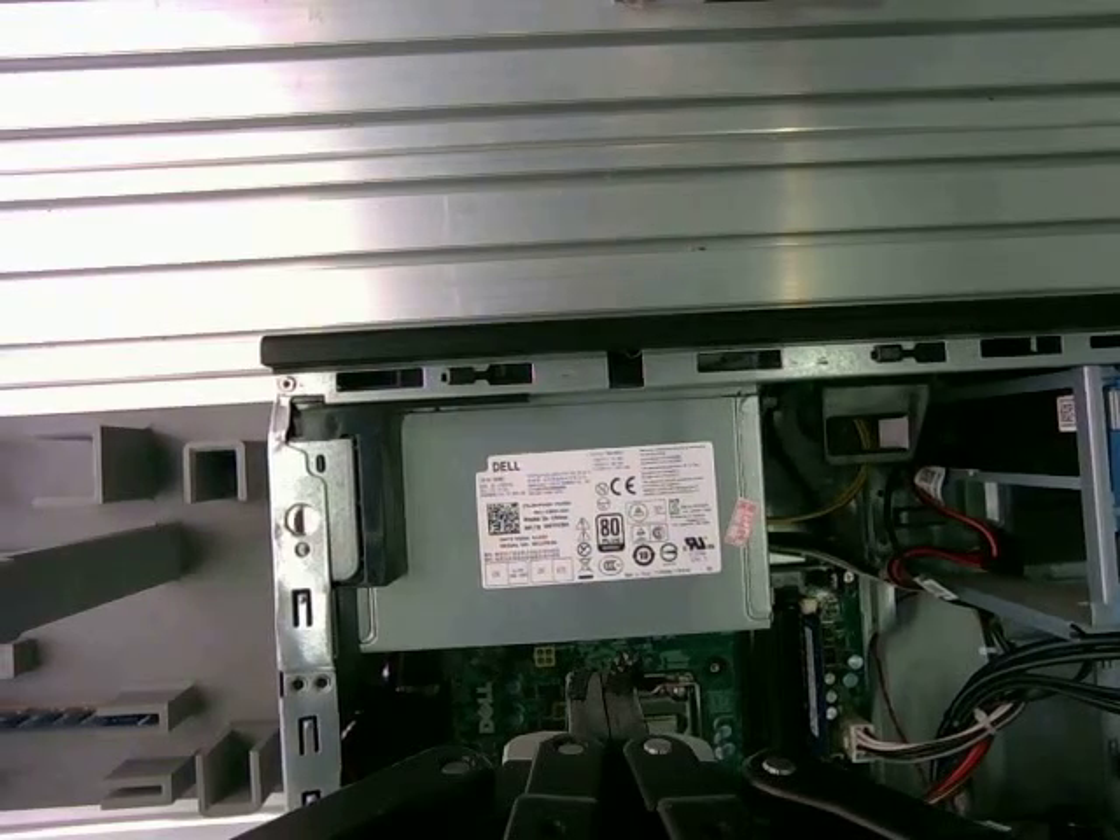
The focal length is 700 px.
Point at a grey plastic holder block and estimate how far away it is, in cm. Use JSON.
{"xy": [123, 454], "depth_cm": 34.8}
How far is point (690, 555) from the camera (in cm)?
22.4
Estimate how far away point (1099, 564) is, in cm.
22.0
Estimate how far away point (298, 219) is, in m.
0.382
